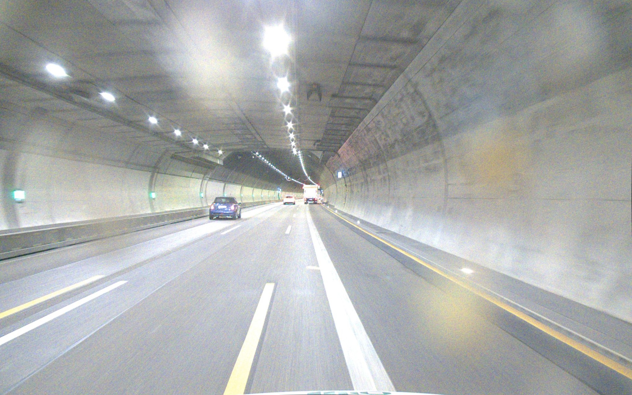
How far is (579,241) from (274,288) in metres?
4.82

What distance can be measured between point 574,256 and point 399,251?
7348 millimetres

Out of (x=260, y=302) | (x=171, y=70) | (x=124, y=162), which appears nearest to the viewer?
(x=260, y=302)

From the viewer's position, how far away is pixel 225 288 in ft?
29.0

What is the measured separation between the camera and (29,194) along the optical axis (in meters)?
22.7

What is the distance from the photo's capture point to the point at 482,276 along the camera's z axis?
32.5 feet

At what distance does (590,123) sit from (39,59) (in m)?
13.3

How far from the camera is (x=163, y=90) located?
19.6 metres

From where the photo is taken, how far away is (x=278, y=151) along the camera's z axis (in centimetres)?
4837

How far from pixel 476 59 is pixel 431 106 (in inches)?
170

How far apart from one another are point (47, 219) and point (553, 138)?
22.3m

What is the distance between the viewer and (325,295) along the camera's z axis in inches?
333

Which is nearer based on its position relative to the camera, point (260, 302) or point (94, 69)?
point (260, 302)

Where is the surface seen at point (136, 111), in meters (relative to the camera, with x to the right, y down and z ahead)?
(-8.20, -3.48, 23.56)

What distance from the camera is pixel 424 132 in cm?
1691

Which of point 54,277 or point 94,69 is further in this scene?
point 94,69

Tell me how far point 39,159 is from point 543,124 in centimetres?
2130

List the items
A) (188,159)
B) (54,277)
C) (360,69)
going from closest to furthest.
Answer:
(54,277), (360,69), (188,159)

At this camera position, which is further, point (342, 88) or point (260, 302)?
point (342, 88)

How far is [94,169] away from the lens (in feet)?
96.5

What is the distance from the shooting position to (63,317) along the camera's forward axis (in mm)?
6676

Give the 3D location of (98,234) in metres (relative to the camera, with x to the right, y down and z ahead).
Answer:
(-7.32, 1.27, 17.49)

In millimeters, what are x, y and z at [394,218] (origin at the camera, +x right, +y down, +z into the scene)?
(3148, 998, 22876)
